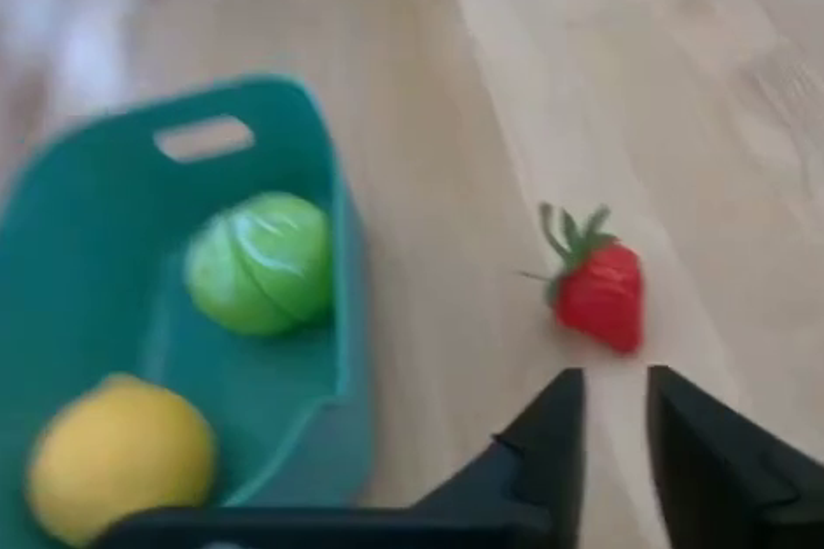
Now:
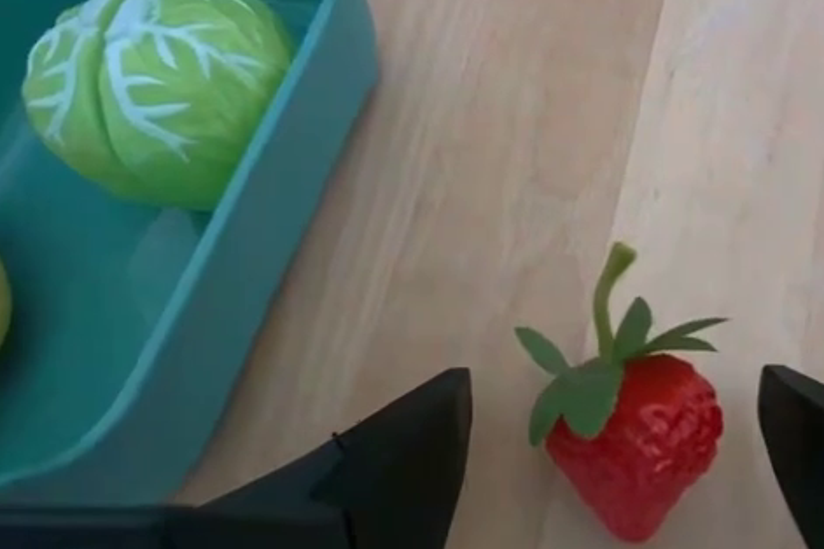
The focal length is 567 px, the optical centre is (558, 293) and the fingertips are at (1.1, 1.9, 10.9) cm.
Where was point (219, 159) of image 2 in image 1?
[320, 274]
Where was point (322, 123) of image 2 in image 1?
[357, 245]
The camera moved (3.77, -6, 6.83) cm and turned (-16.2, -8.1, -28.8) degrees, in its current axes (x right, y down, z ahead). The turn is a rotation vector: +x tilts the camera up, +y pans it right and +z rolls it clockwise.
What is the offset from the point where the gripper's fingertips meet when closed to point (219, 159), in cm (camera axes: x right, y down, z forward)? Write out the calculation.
In image 1: (320, 274)
Lens distortion: small
Without the rotation = (320, 274) rotated by (16.2, 8.1, 28.8) degrees = (472, 20)
Shift in x = 472 - 219 = 253 px
Pixels from centre = 472 - 558 = -86 px
Depth = (focal length * move right - pixels from centre * move ahead) / shift = (567 * 3.77 - (-86) * 6.83) / 253 = (2137.59 - (-587.38)) / 253 = 2724.97 / 253 = 10.8 cm
Right of the camera = (x - centre x) * depth / focal length = (219 - 558) * 10.8 / 567 = -6.5 cm
Down from the camera = (y - centre y) * depth / focal length = (159 - 293) * 10.8 / 567 = -2.6 cm
Offset = (right, down, depth) - fingertips = (-6.5, -2.6, 10.8) - (1.1, 1.9, 10.9) = (-7.6, -4.5, -0.1) cm
Between the fingers? no
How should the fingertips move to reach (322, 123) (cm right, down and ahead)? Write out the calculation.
In image 1: (357, 245)
Lens distortion: small
Without the rotation = (357, 245) rotated by (16.2, 8.1, 28.8) degrees = (518, 8)
Shift in x = 518 - 322 = 196 px
Pixels from centre = 518 - 558 = -40 px
Depth = (focal length * move right - pixels from centre * move ahead) / shift = (567 * 3.77 - (-40) * 6.83) / 196 = (2137.59 - (-273.2)) / 196 = 2410.79 / 196 = 12.3 cm
Right of the camera = (x - centre x) * depth / focal length = (322 - 558) * 12.3 / 567 = -5.1 cm
Down from the camera = (y - centre y) * depth / focal length = (123 - 293) * 12.3 / 567 = -3.7 cm
Offset = (right, down, depth) - fingertips = (-5.1, -3.7, 12.3) - (1.1, 1.9, 10.9) = (-6.2, -5.6, 1.4) cm
Between the fingers? no
